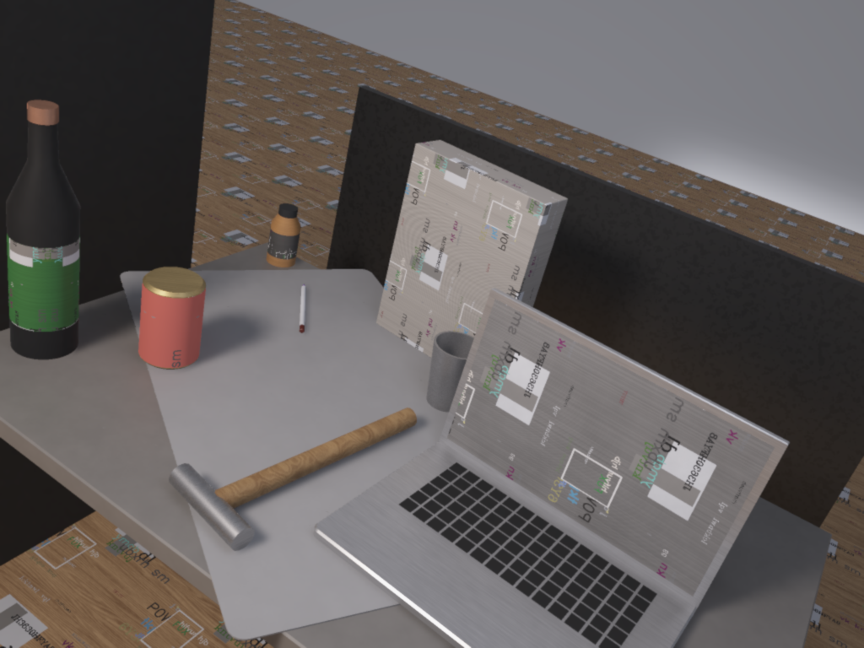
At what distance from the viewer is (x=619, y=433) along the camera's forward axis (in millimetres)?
847

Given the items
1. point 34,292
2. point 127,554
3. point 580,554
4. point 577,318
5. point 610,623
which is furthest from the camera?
point 127,554

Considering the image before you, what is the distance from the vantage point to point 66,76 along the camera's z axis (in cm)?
113.2

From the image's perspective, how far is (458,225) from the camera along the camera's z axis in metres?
1.078

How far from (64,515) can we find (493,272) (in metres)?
1.006

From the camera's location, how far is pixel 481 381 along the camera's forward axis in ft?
3.061

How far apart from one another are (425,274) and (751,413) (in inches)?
21.68

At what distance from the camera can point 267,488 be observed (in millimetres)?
841

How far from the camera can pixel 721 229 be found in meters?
1.181

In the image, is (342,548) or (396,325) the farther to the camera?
(396,325)

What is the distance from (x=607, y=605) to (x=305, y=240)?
227.7cm

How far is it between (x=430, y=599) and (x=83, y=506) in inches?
41.50

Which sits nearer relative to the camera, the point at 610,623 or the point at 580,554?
the point at 610,623

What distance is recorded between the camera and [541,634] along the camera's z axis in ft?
2.491

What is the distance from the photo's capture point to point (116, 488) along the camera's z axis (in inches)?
32.16

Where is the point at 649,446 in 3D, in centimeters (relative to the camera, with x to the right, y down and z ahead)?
(22.4, 12.7, 83.1)

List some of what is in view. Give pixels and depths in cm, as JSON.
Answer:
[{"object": "hammer", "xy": [275, 477], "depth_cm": 84.8}, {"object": "can", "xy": [171, 317], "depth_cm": 96.4}]

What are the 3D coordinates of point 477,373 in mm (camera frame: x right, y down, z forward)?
(52, 57, 934)
